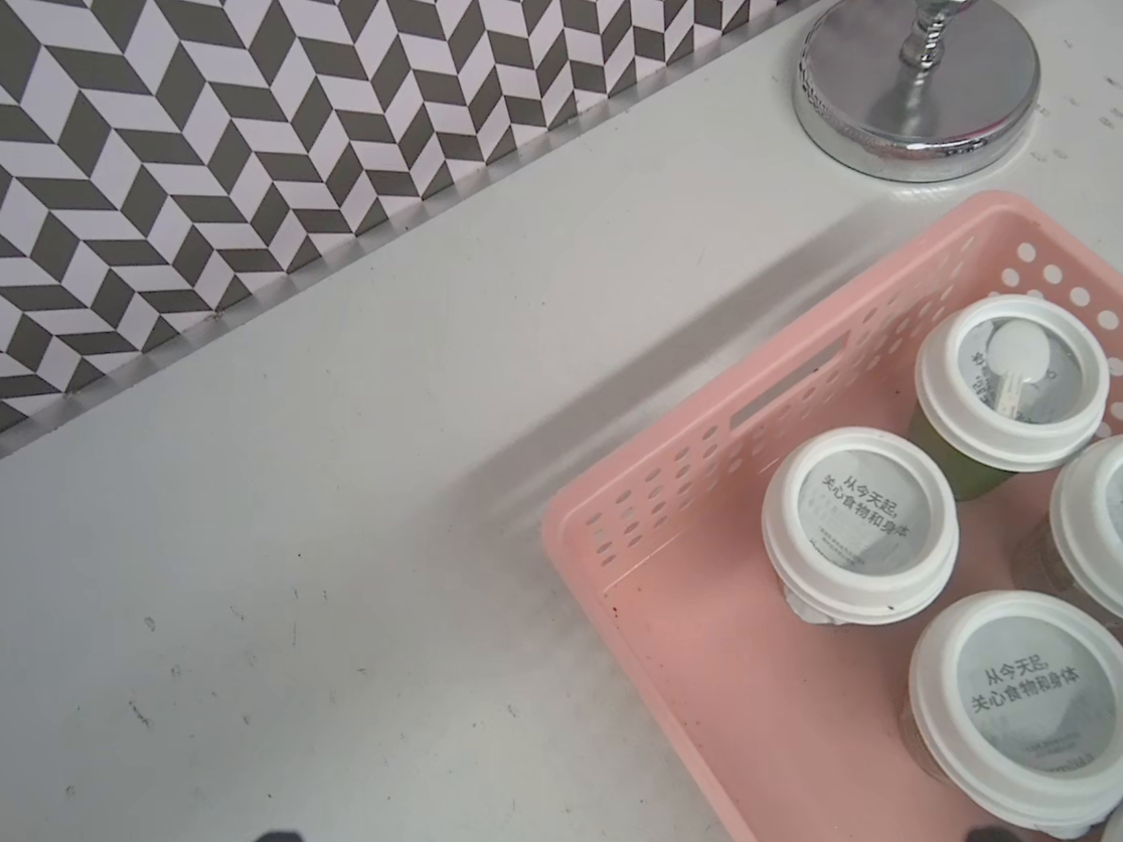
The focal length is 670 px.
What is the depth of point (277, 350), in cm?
40.3
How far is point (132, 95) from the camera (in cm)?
33.0
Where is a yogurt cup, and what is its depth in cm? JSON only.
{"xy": [860, 518], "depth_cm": 26.2}
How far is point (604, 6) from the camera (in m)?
0.430
